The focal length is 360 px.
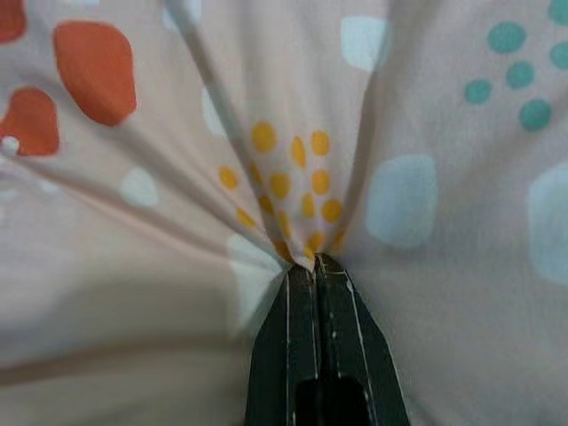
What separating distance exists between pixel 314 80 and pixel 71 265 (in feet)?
0.25

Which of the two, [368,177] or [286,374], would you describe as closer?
[286,374]

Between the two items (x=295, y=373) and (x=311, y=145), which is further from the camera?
(x=311, y=145)

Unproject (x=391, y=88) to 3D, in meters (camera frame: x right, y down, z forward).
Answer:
(0.026, -0.030, 0.087)

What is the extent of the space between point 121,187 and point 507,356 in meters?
0.10

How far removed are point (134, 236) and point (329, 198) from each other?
5.2 cm

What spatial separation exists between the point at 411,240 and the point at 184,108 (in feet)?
0.21

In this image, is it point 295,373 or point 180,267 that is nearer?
point 295,373

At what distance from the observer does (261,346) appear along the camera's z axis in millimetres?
71

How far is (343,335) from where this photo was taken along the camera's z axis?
0.08 meters

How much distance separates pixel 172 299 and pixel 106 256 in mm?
20

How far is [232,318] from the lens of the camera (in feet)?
0.33

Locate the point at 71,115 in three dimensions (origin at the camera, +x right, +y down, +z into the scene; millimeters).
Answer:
(-53, -24, 90)

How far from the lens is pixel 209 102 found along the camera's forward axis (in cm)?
9.3

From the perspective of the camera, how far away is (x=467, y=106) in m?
0.08

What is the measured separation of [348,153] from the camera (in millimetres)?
93

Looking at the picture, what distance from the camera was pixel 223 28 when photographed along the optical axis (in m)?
0.08

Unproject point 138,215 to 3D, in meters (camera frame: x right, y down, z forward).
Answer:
(-0.038, 0.001, 0.093)

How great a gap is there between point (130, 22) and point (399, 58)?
0.204 ft

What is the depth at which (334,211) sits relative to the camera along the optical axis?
9.4cm

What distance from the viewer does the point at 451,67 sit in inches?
3.27
